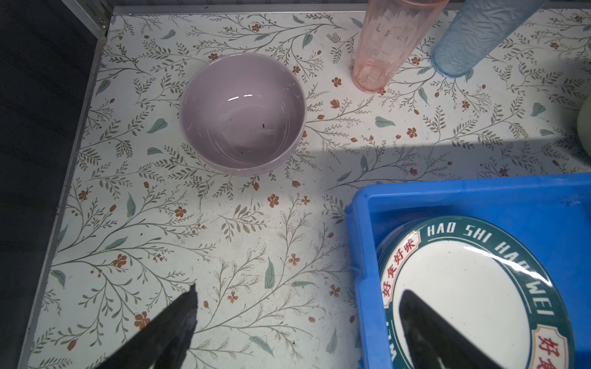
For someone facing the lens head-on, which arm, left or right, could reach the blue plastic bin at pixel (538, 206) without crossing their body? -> Left
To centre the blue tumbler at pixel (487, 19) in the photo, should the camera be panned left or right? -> Right
